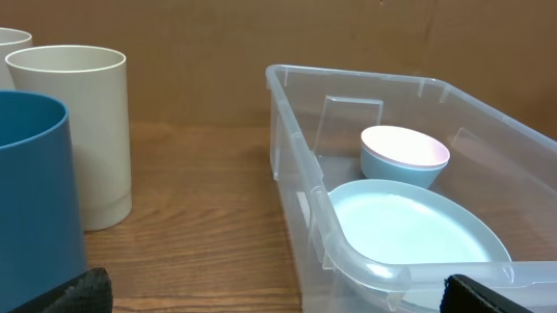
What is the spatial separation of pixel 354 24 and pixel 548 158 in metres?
0.351

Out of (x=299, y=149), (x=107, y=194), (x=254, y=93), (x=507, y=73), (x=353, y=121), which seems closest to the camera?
(x=299, y=149)

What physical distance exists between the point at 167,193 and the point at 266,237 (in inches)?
5.50

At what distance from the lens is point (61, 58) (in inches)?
12.55

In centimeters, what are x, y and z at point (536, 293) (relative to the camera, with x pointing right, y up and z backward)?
(13.1, -7.0, -16.7)

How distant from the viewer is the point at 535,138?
1.161 feet

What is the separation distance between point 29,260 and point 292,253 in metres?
0.224

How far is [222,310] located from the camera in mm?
278

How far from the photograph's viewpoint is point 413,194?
0.412m

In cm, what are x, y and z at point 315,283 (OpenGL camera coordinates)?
(2.7, -9.3, -24.5)

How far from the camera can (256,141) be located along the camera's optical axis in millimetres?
570

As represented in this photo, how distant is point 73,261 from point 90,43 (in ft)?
1.342

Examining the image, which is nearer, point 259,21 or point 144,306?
point 144,306

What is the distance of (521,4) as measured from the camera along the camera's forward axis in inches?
23.31

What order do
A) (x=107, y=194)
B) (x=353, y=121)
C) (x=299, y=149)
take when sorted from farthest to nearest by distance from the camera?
(x=353, y=121) > (x=107, y=194) > (x=299, y=149)

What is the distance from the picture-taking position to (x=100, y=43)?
524 millimetres

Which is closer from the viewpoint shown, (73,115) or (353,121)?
(73,115)

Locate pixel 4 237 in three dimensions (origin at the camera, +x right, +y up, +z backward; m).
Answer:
(-0.153, -0.045, -0.186)

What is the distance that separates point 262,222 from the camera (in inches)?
15.24

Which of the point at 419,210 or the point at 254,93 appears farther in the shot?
the point at 254,93

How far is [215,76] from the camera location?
0.575 m

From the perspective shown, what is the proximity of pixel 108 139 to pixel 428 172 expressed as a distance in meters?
0.361

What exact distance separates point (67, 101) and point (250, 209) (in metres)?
0.220
